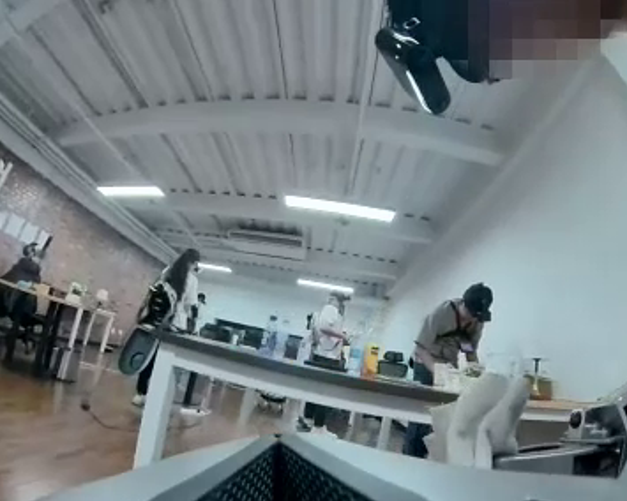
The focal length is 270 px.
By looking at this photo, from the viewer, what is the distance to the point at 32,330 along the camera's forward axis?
2133 millimetres

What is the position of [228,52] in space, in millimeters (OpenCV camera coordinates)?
(-676, -1771, 2054)

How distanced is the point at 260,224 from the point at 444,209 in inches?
121.94

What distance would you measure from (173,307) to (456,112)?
3116mm

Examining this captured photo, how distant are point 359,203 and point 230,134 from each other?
1709 mm

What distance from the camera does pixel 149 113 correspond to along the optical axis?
8.382 ft

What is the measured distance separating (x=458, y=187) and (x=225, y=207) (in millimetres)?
3312

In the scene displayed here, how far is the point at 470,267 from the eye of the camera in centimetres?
288.8

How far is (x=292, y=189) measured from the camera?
3.895m

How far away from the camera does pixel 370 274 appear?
16.640 feet

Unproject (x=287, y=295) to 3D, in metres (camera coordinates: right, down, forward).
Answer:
(-0.493, 0.841, 4.933)

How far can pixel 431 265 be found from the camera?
13.027 feet

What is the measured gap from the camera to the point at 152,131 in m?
2.560

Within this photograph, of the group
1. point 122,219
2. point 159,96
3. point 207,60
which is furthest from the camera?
point 122,219

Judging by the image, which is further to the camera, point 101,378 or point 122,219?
point 122,219

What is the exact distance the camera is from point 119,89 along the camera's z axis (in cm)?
234.5

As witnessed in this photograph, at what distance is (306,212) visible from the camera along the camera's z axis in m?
4.108

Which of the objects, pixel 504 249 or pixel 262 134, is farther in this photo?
pixel 262 134

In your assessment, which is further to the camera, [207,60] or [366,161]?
[366,161]

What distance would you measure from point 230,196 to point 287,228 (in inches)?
47.83

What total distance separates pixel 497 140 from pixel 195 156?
352.0cm

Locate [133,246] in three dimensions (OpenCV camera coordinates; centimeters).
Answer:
(-387.6, -21.3, 505.0)

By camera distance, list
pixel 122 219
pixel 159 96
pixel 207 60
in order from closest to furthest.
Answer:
pixel 207 60 < pixel 159 96 < pixel 122 219
